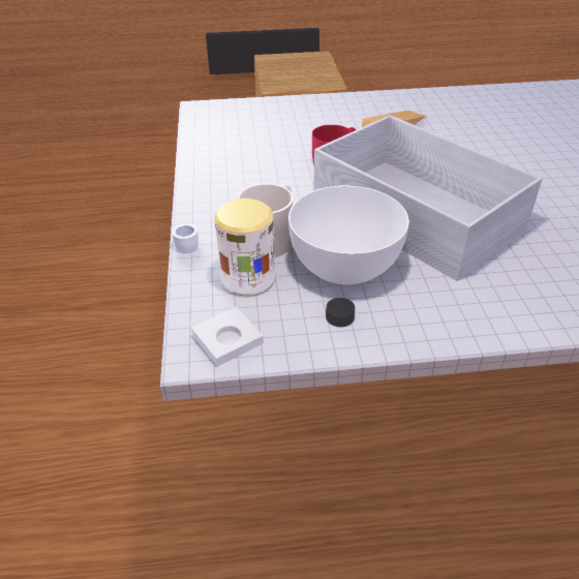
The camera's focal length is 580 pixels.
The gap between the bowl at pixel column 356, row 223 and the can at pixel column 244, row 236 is 2.2 cm.
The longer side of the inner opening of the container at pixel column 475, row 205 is 27.4 cm.
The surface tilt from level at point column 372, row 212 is 76°.
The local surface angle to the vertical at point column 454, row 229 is 0°.
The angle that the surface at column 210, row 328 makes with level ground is 1°.
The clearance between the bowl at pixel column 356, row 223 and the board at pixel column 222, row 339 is 10.6 cm.
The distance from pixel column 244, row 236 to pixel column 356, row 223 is 21.1 cm.
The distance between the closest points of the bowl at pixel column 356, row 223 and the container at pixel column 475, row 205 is 0.8 cm.
